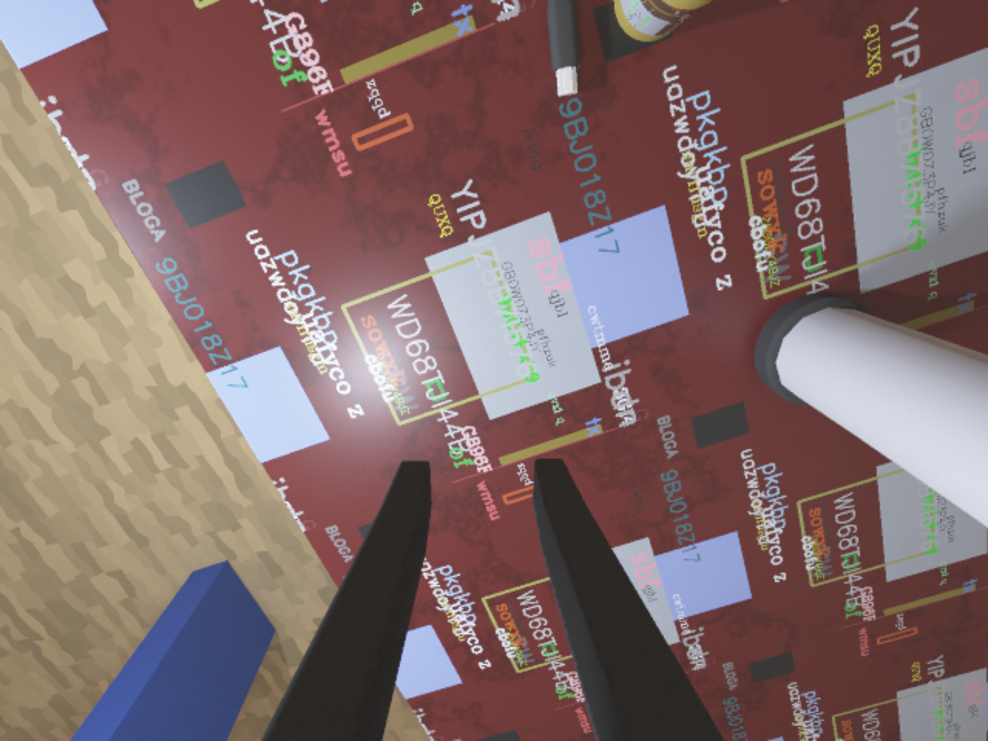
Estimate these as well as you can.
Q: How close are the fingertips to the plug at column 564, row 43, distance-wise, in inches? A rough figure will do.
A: 12 inches.
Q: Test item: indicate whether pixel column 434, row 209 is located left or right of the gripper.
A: Left.
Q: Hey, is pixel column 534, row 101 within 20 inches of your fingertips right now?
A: Yep.
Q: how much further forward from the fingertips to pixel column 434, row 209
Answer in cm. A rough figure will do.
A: 27 centimeters.
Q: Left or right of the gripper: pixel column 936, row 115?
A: Right.
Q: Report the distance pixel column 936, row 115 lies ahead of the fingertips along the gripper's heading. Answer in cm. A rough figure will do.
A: 27 centimeters.
